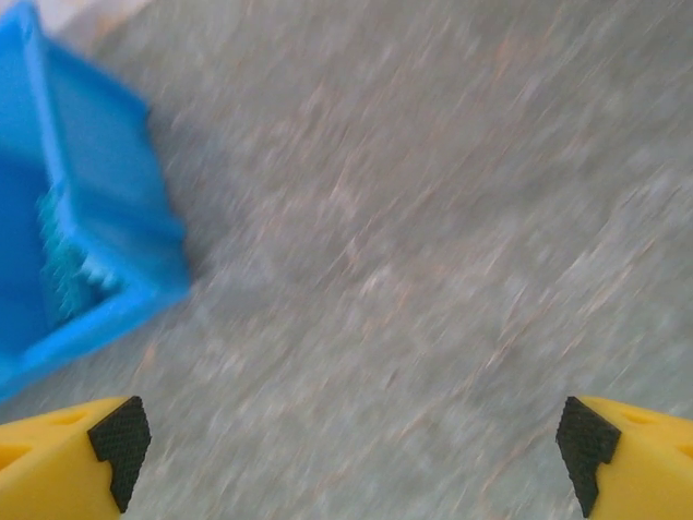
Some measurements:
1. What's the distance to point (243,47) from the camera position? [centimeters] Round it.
38 centimeters
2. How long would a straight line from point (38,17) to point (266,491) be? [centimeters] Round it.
38 centimeters
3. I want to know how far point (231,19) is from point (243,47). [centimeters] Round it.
4 centimeters
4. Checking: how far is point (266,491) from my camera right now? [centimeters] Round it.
30 centimeters
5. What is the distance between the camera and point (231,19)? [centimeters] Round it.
39 centimeters
